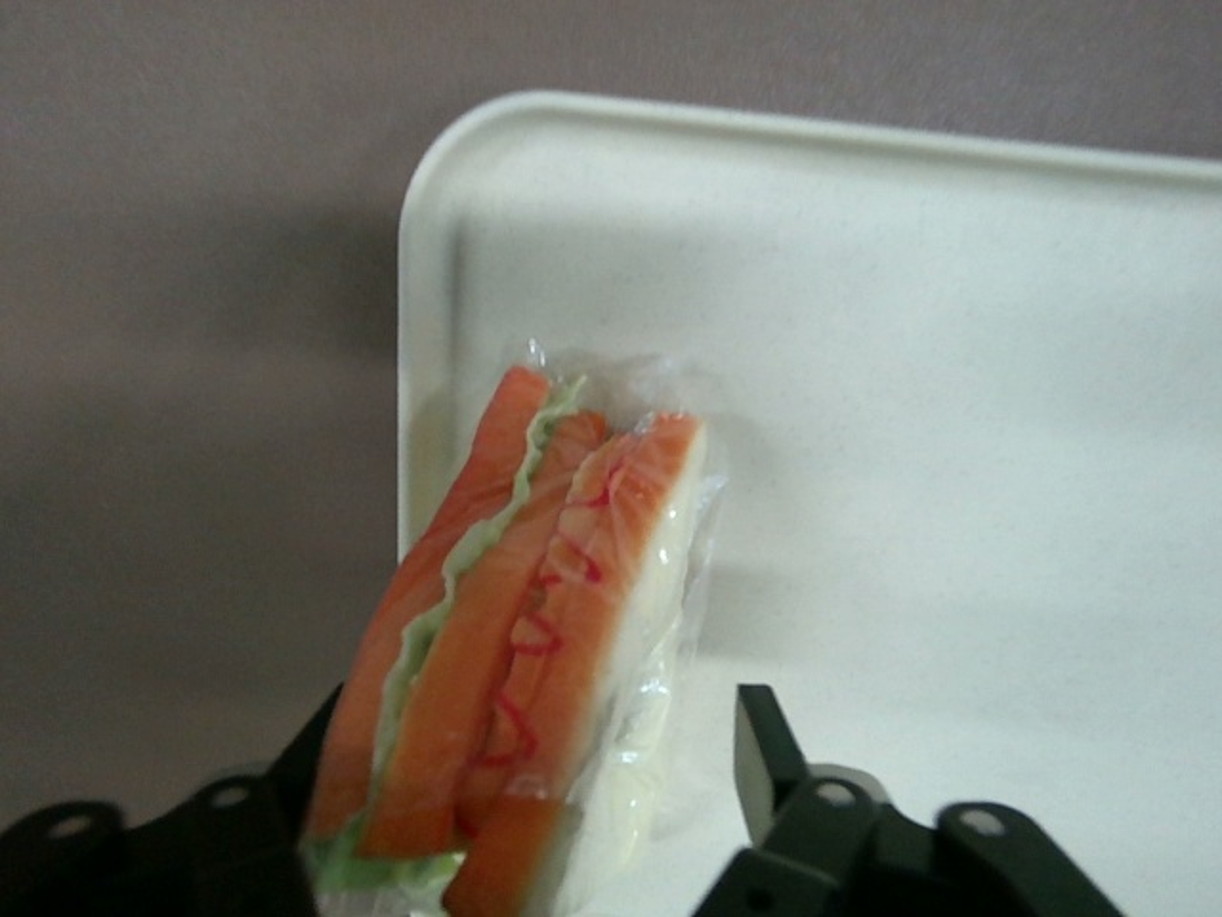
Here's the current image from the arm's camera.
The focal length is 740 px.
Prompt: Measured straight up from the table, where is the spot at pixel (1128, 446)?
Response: 0.0in.

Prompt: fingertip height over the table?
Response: 1.9in.

